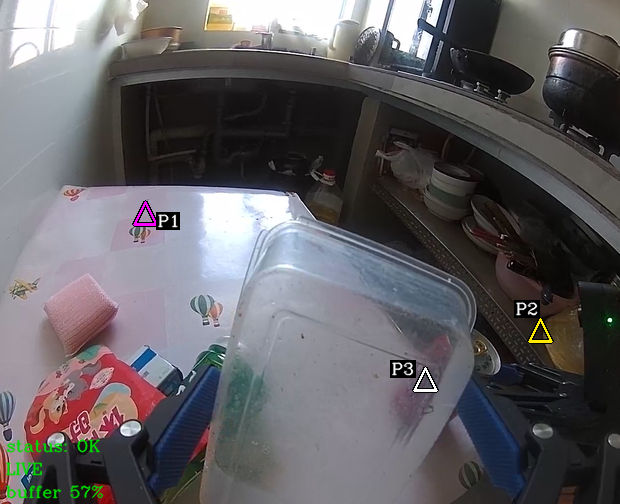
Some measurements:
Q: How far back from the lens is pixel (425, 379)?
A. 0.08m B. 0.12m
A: A. 0.08m
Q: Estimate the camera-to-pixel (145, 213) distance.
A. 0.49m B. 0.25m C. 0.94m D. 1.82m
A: A. 0.49m
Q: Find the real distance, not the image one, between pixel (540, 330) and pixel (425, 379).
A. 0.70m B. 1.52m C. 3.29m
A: A. 0.70m
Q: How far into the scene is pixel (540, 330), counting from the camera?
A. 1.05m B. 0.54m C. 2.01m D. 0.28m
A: B. 0.54m
